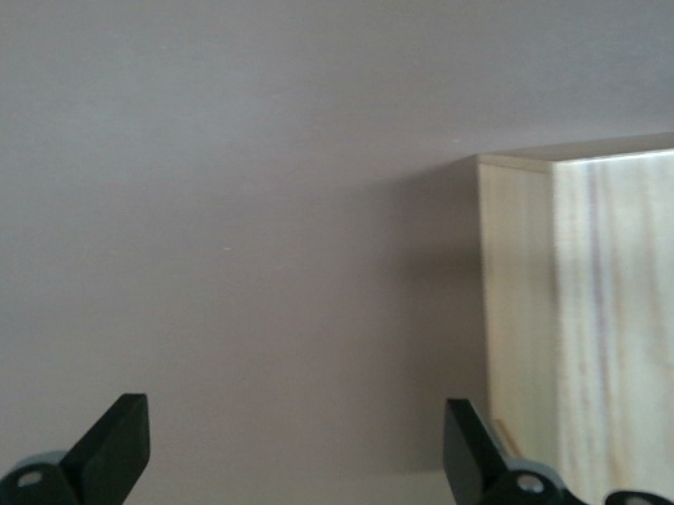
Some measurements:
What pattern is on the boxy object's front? streaky wood grain
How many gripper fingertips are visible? There are two gripper fingertips.
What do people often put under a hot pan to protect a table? a trivet
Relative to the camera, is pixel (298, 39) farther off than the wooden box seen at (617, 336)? Yes
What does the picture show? A pale wooden box-like object stands at the right against a plain grey surface, with black gripper fingers at the bottom.
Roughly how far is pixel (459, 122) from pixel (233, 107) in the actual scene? 26.0 cm
